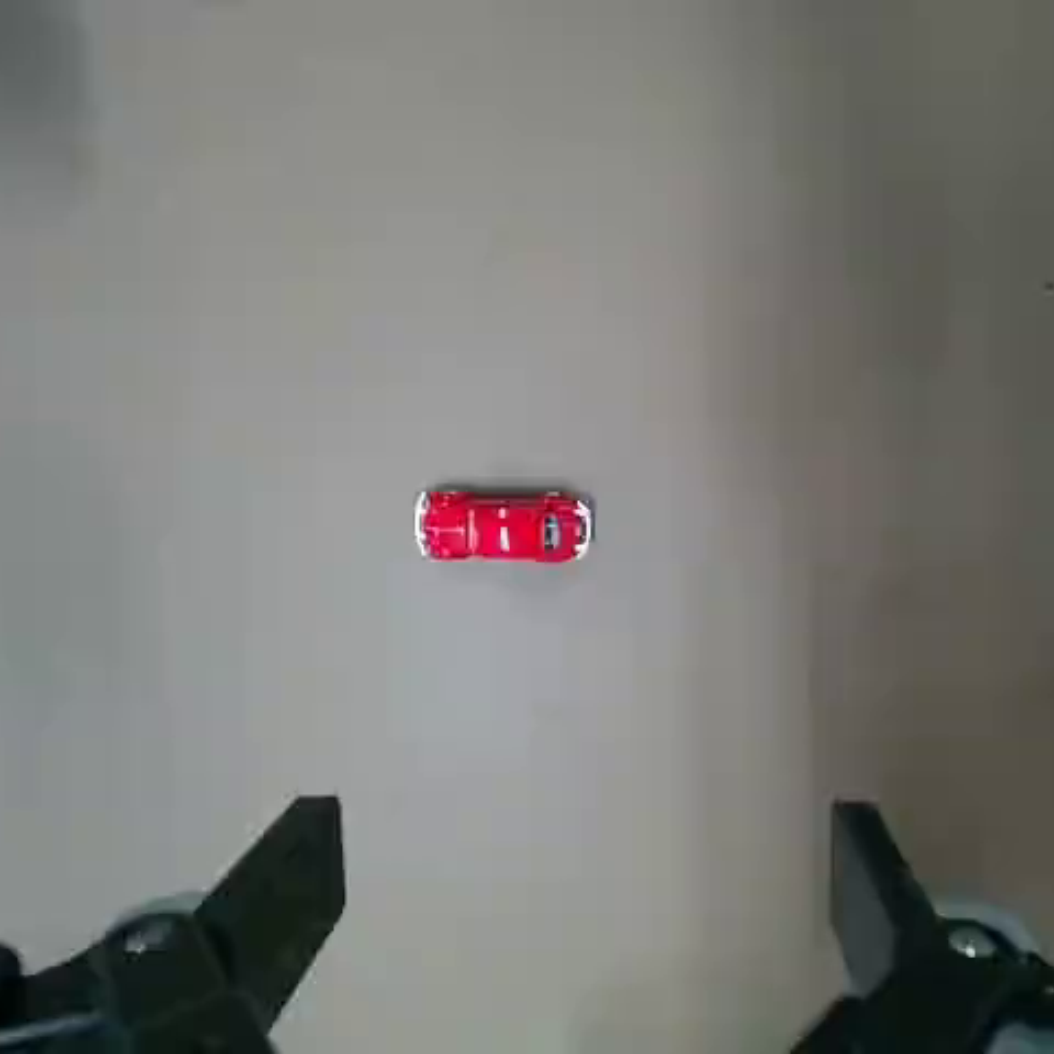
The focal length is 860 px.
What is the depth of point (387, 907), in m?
0.638
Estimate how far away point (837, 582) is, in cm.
59.1
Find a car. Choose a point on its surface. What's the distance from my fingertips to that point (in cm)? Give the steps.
Where the fingertips would meet: at (591, 815), depth ≈ 15.6 cm
Car: at (503, 528), depth ≈ 55.9 cm
Forward = object depth - fingertip depth = 55.9 - 15.6 = 40.3 cm
Right of the fingertips ≈ -7.8 cm
Down from the fingertips ≈ -5.8 cm
Total distance = sqrt(forward^2 + right^2 + down^2) = sqrt(40.3^2 + (-7.8)^2 + (-5.8)^2) = 41.5 cm
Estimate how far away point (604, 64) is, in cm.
53.2
